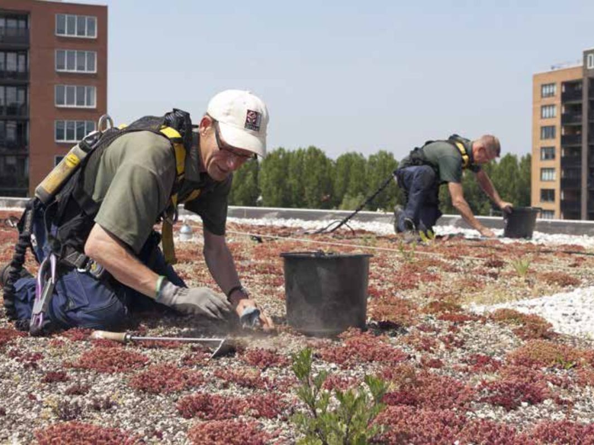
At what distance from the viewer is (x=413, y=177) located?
14.0 metres

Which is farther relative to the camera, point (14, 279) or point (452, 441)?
point (14, 279)

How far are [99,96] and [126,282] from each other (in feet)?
236

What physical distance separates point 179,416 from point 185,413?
0.12ft

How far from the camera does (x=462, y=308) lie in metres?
7.84

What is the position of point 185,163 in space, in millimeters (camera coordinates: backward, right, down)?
(-5627, -749, -393)

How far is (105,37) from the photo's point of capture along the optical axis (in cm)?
7464

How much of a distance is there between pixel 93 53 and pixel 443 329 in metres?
71.9

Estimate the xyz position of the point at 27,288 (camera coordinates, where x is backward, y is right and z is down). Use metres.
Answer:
(-6.39, -2.05, 0.50)

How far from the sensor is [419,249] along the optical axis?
13162 mm

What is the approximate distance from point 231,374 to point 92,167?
1.80 metres

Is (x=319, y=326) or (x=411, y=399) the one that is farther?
(x=319, y=326)

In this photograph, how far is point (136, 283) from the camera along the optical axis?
5399 millimetres

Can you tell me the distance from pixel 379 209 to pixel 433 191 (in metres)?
10.9

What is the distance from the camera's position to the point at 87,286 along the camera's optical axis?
604 centimetres

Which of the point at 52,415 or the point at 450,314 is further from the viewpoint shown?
the point at 450,314

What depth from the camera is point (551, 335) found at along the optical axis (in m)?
6.78

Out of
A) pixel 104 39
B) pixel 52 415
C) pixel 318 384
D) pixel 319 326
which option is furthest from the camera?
pixel 104 39

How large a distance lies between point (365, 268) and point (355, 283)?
0.63 ft

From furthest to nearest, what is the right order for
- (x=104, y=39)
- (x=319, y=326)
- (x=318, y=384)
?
(x=104, y=39) → (x=319, y=326) → (x=318, y=384)

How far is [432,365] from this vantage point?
557 cm

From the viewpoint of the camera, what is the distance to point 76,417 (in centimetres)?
434

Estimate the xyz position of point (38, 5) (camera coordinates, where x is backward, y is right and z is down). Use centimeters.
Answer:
(-7412, -2285, -1914)
